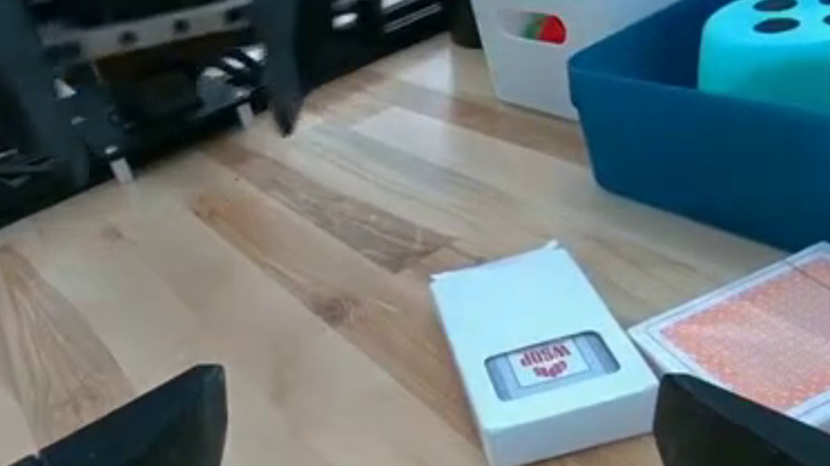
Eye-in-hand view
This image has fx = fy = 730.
If the white card pack near (x=561, y=382) were slid straight toward the cyan die near (x=817, y=47), would it move right or left across the image?
Answer: Right
If this photo were mirrored by mistake, on which side of the cyan die near (x=817, y=47) would the white card pack near (x=561, y=382) appear, left or right?
Answer: Right
